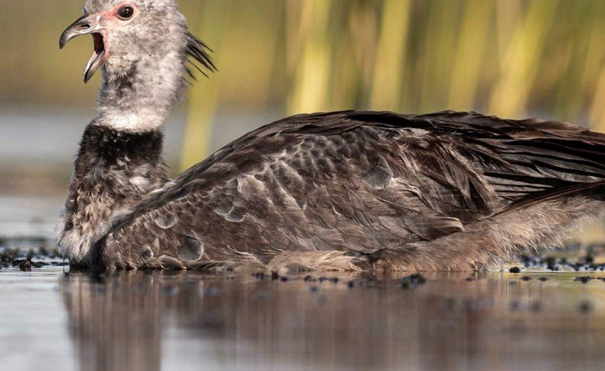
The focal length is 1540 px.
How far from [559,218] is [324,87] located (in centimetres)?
357

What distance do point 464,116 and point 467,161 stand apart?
37 cm

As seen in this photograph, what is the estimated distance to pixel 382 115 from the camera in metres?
9.20

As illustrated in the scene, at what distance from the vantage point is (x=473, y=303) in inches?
301

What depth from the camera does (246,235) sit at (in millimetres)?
9061

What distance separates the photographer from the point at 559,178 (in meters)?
8.94

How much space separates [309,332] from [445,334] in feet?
1.92

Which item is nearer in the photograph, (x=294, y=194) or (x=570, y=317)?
(x=570, y=317)

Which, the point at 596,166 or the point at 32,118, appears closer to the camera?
the point at 596,166

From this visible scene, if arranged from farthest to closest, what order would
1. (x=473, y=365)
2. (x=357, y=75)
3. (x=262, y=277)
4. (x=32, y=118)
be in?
(x=32, y=118) → (x=357, y=75) → (x=262, y=277) → (x=473, y=365)

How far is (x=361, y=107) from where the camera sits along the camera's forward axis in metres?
12.7

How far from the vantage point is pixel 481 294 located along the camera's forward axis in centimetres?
804

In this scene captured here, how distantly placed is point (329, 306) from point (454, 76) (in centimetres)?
627

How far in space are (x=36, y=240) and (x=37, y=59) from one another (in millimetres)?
24764

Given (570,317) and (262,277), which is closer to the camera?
(570,317)

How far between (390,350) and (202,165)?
12.0ft

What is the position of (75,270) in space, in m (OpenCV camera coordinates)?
(-1.40, 0.53, 9.48)

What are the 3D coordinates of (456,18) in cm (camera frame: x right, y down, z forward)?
(250, -271, 2492)

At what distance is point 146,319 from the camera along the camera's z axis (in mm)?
7152

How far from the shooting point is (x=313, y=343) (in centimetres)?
641

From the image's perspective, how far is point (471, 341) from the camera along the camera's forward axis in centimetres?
643

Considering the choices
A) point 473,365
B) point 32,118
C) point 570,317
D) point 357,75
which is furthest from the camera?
point 32,118

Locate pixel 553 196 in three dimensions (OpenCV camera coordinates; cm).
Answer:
(145, 6, 889)
